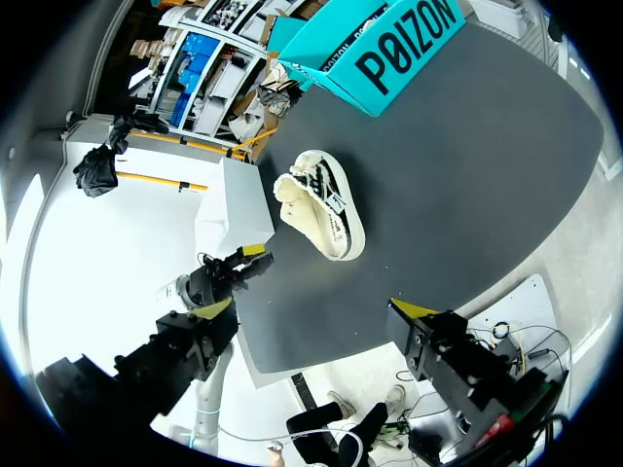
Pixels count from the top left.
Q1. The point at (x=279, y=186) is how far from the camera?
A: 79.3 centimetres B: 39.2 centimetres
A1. B

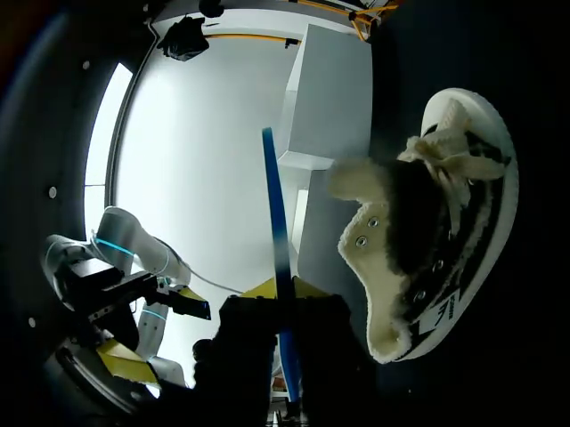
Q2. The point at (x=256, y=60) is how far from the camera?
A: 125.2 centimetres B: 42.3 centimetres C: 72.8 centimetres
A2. A

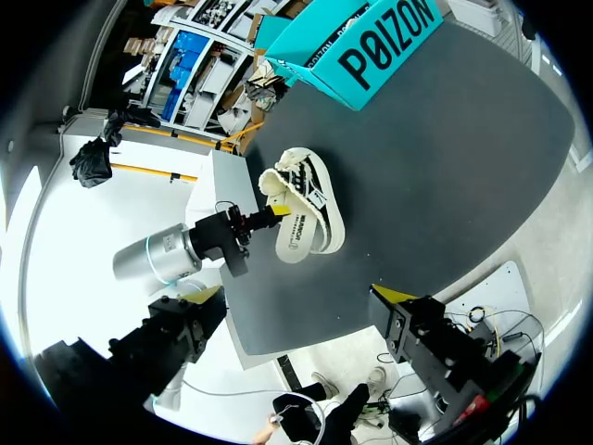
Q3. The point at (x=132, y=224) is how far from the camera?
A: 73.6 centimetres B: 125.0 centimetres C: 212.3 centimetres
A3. B

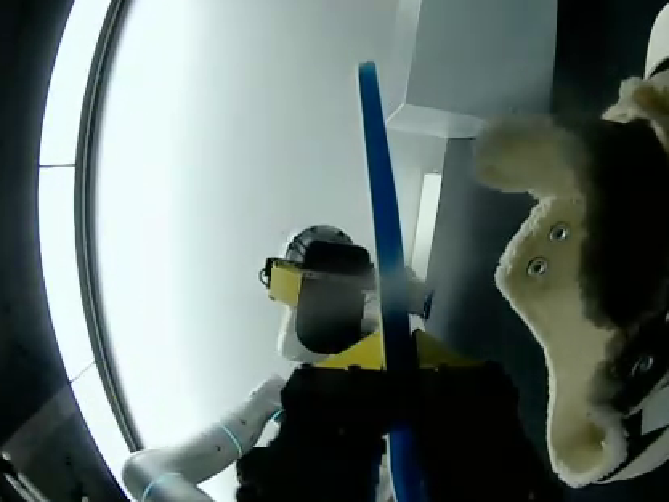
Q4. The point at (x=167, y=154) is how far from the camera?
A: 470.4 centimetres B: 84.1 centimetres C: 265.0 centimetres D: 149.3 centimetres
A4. D

